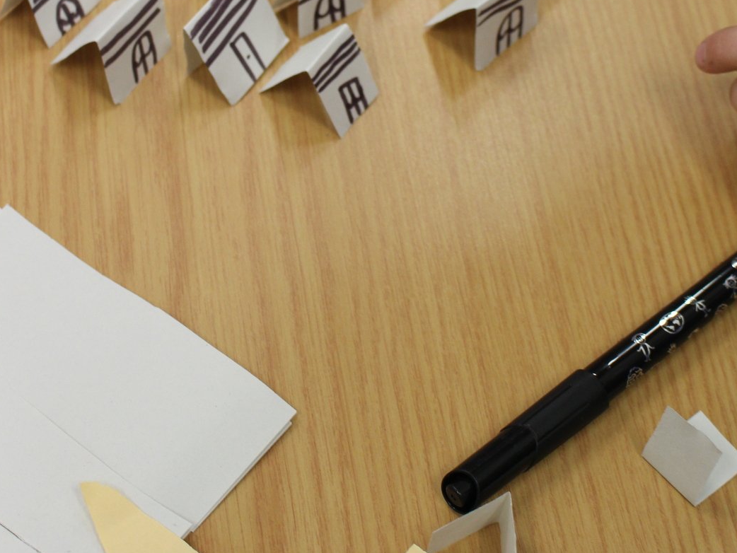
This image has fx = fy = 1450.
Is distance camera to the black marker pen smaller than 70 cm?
yes

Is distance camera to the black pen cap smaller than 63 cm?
yes

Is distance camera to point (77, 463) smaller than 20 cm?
no

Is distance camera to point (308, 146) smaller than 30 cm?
no

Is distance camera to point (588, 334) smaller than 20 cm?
no

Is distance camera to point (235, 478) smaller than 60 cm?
yes

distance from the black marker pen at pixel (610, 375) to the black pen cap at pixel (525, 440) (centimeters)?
3.3

